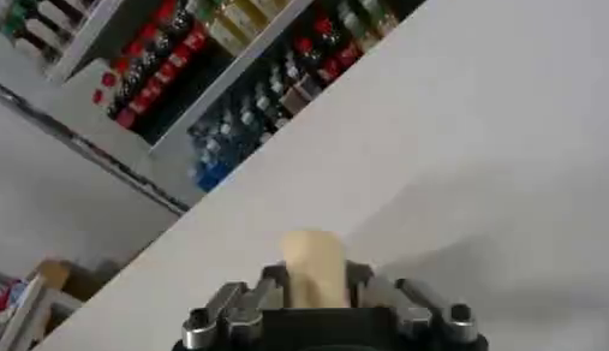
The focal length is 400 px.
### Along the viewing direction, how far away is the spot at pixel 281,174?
401 mm

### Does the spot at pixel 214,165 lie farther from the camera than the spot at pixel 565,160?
Yes

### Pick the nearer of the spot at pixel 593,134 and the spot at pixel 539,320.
The spot at pixel 539,320

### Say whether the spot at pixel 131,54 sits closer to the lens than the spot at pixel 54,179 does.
Yes

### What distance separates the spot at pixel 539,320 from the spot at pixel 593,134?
94 mm

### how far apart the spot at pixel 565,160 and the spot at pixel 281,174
258 mm

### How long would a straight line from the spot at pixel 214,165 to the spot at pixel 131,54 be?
425 mm

